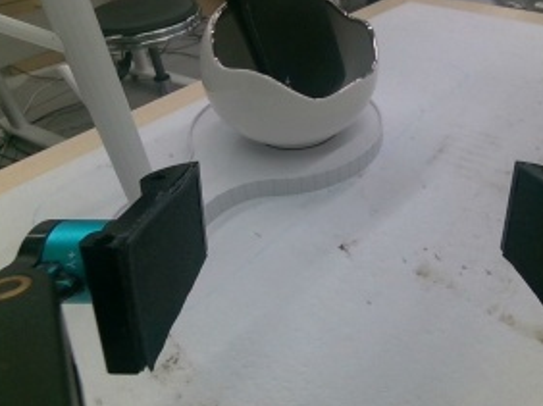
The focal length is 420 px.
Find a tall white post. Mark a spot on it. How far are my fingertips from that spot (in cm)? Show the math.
Where the fingertips would meet: at (353, 210), depth ≈ 11.4 cm
Tall white post: at (108, 112), depth ≈ 21.9 cm
Ahead = object depth − fingertip depth = 21.9 − 11.4 = 10.5 cm
Right of the fingertips ≈ -12.0 cm
Down from the fingertips ≈ -4.5 cm
Straight-line distance = √(ahead² + right² + down²) = √(10.5² + (-12.0)² + (-4.5)²) = 16.6 cm
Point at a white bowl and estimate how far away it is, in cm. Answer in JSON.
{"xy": [285, 120], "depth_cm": 28.7}
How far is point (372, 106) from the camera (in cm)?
38.3
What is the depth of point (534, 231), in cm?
9.1
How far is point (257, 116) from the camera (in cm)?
28.8
